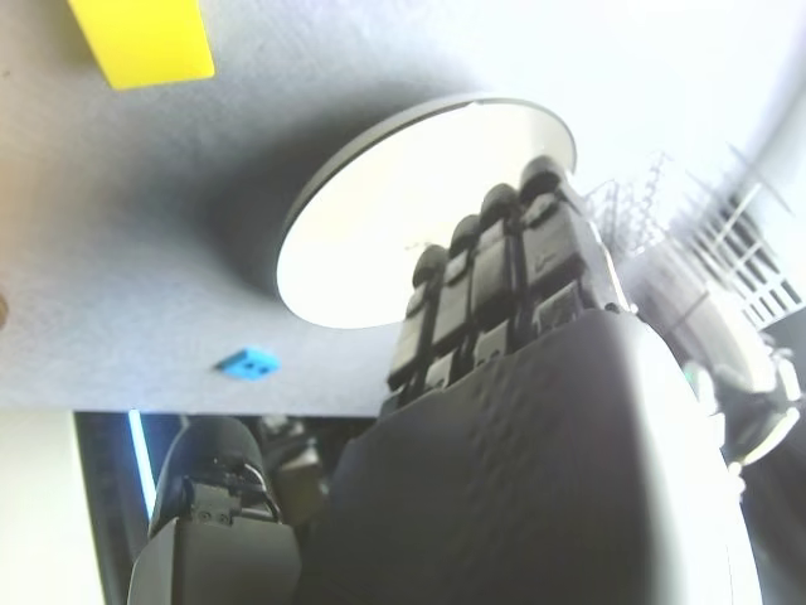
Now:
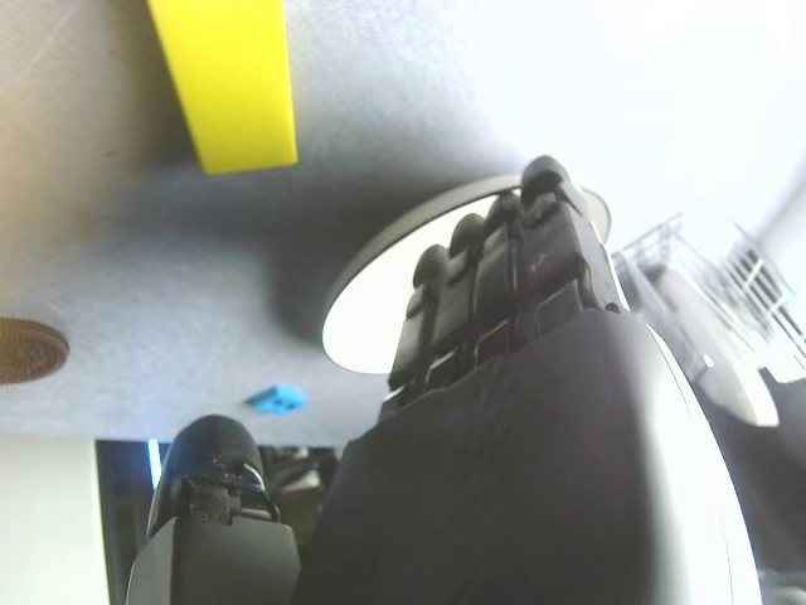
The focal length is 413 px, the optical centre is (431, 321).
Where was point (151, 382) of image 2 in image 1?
[107, 346]
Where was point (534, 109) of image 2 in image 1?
[483, 19]
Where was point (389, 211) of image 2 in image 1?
[336, 142]
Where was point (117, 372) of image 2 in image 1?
[68, 335]
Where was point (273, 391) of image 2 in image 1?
[243, 354]
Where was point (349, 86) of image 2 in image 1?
out of view
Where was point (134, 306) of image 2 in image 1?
[70, 258]
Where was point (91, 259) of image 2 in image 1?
[10, 202]
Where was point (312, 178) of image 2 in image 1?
[243, 102]
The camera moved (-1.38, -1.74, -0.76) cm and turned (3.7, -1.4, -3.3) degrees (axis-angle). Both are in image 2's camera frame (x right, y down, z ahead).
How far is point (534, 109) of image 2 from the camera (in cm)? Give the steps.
Same point in image 1: (483, 19)
Lens distortion: small
Without the rotation = (483, 19) rotated by (-3.7, 1.4, 3.3) degrees = (507, 61)
Parallax in y = 61 - 109 = -48 px
Pixels from centre = 61 - 321 = -260 px
Depth = (focal length × move down - pixels from centre × move ahead) / parallax = (413 × (-1.74) - (-260) × (-0.76)) / (-48) = (-718.62 - 197.6) / (-48) = -916.22 / (-48) = 19.1 cm
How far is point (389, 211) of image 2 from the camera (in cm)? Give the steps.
Same point in image 1: (336, 142)
Lens distortion: small
Without the rotation = (336, 142) rotated by (-3.7, 1.4, 3.3) degrees = (358, 169)
Parallax in y = 169 - 211 = -42 px
Pixels from centre = 169 - 321 = -152 px
Depth = (focal length × move down - pixels from centre × move ahead) / parallax = (413 × (-1.74) - (-152) × (-0.76)) / (-42) = (-718.62 - 115.52) / (-42) = -834.14 / (-42) = 19.9 cm
